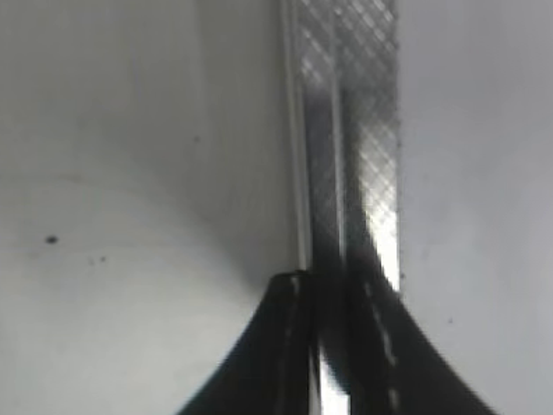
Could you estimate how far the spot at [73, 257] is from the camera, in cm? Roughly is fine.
About 12 cm.
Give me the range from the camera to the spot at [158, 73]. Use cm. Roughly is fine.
About 11 cm.
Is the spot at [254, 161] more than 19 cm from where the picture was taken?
No.
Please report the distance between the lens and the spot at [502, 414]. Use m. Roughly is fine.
About 0.14 m.
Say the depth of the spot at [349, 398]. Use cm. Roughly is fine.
About 11 cm.
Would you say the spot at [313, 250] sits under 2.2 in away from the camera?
No.
